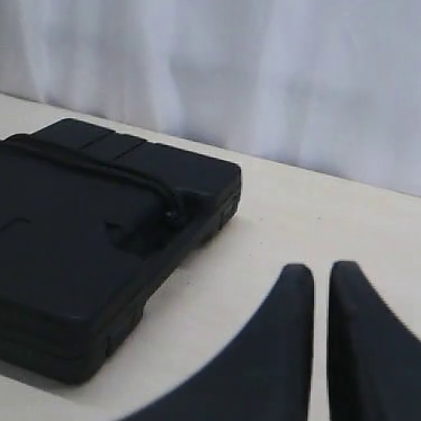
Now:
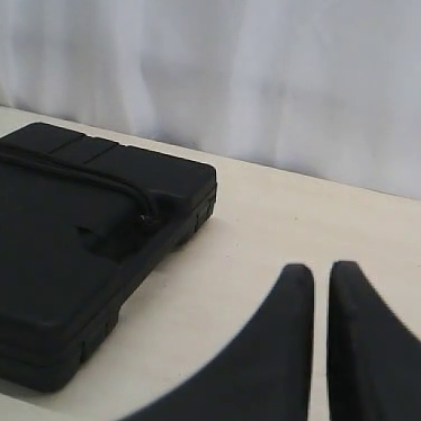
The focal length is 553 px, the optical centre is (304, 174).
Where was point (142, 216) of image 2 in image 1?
[167, 213]
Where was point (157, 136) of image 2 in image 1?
[183, 134]
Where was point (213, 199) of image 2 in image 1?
[237, 198]
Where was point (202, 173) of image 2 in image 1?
[227, 172]
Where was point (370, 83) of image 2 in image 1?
[397, 84]
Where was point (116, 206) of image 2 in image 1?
[143, 203]
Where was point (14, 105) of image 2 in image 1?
[45, 101]
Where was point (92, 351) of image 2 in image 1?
[117, 345]
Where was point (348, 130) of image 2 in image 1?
[373, 130]
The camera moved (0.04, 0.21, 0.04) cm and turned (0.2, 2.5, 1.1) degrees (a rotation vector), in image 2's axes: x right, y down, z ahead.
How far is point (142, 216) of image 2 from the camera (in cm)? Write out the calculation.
In image 1: (167, 213)
Lens distortion: small
Without the rotation = (167, 213) rotated by (-0.2, -2.5, -1.1) degrees = (142, 218)
Disparity in y = 218 - 216 = 2 px, too small to triangulate
Depth ~ 49.6 cm
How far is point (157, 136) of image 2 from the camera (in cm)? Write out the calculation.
In image 1: (183, 134)
Lens distortion: small
Without the rotation = (183, 134) rotated by (-0.2, -2.5, -1.1) degrees = (157, 138)
Disparity in y = 138 - 136 = 2 px, too small to triangulate
Depth ~ 79.6 cm
